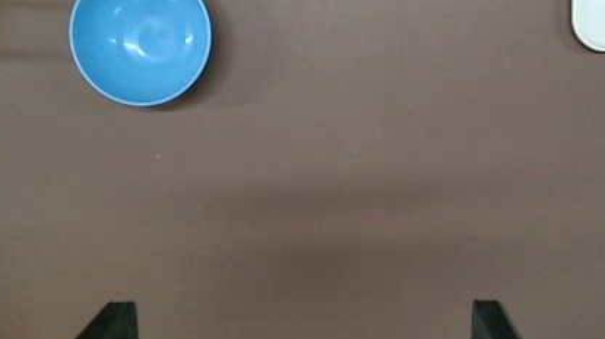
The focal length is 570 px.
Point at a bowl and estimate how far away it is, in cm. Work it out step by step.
Pixel: (141, 34)
Endpoints: (69, 34), (212, 34)
Size in the image = 212 - 69 = 143 px
Real size ~ 13.3 cm
Distance from the camera = focal length * real size / size in the image = 570 * 13.3 / 143 = 53.0 cm
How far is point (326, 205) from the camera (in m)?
0.586
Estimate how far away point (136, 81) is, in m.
0.562
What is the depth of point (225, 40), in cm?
57.7
